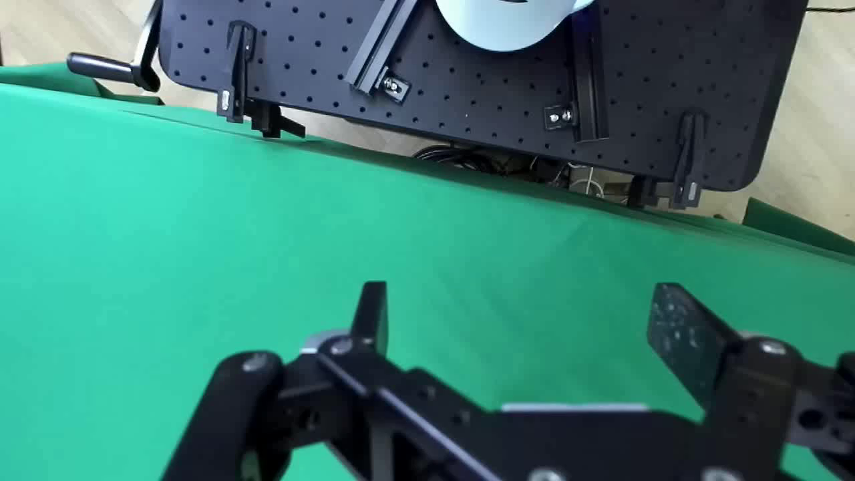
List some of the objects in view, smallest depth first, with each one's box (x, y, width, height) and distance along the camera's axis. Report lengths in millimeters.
black clamp: [344, 0, 74, 104], 519 mm
black perforated board: [160, 0, 646, 190], 532 mm
black clamp: [216, 21, 89, 117], 533 mm
black clamp: [627, 110, 81, 100], 536 mm
black clamp: [66, 0, 96, 92], 554 mm

